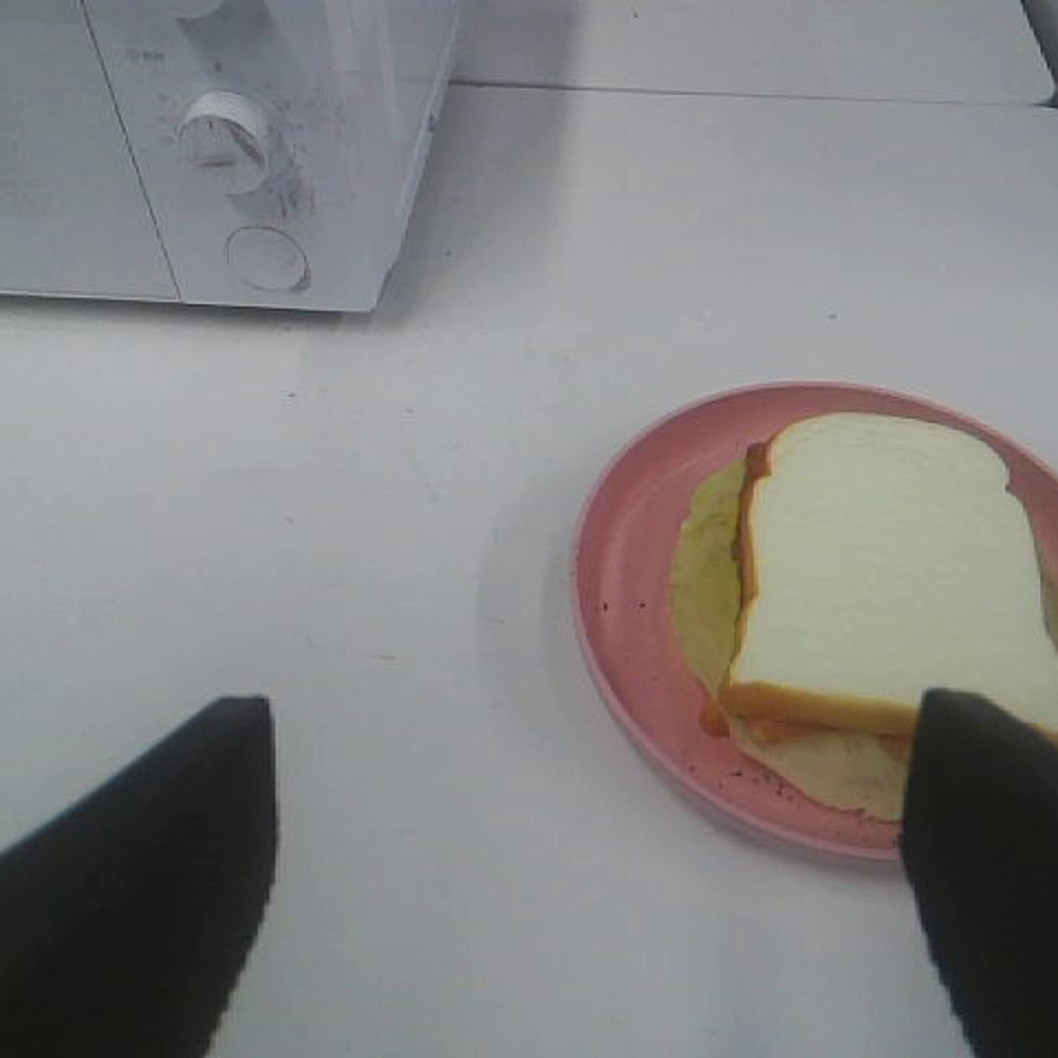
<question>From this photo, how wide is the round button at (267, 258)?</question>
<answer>3.5 cm</answer>
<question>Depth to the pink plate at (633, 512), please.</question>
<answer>44.5 cm</answer>
